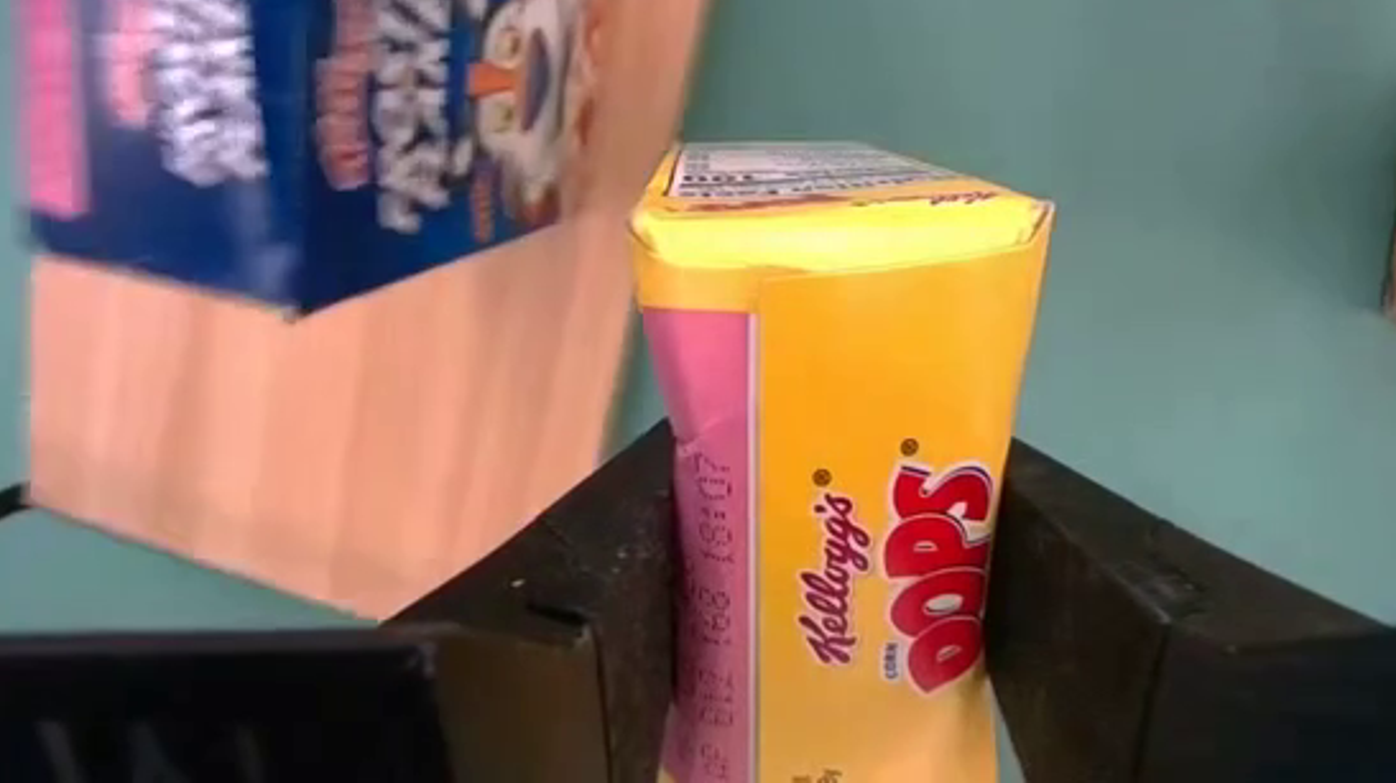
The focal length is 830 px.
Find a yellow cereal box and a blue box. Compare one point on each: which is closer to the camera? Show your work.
Yellow cereal box: pixel (843, 263), depth ≈ 7.1 cm
Blue box: pixel (310, 110), depth ≈ 11.5 cm
Depths: 7.1 < 11.5
Closer to the camera: yellow cereal box
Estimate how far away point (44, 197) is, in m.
0.122
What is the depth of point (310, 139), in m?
0.116
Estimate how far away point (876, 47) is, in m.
0.259
